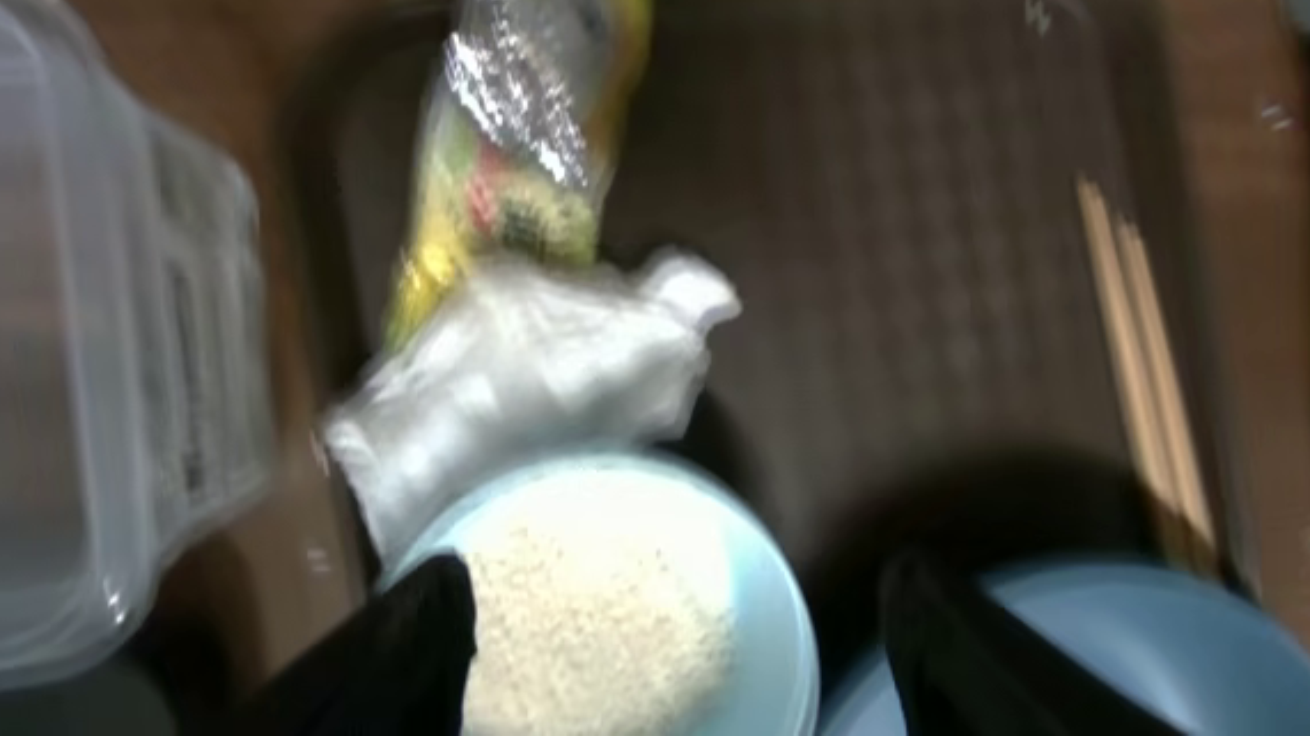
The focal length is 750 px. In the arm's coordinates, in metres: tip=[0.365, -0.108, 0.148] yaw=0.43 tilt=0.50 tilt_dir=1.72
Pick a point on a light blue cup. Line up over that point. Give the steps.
Light blue cup: at (769, 700)
Where the gripper would land: (616, 460)
Error right in the image ≈ 0.046 m
Error up in the image ≈ -0.072 m
Image right, in the arm's axes = (cos(yaw), sin(yaw)) = (cos(0.43), sin(0.43)) = (0.909, 0.417)
Image up, in the arm's axes = (-sin(yaw), cos(yaw)) = (-0.417, 0.909)
Move = error right · image right + error up · image up = 0.046 · (0.909, 0.417) + (-0.072) · (-0.417, 0.909) = (0.072, -0.046) m
Goal = tip + move = (0.365, -0.108) + (0.072, -0.046) = (0.437, -0.154) m
Length of the move = √(0.072² + (-0.046)²) = 0.085 m
Lined up before the move (within 0.02 m)? 0.085 ≥ 0.02, so no
